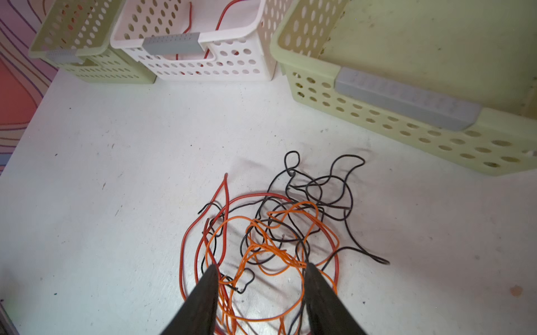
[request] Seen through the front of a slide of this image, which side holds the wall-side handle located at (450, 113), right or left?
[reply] Right.
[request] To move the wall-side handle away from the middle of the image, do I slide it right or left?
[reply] Right.
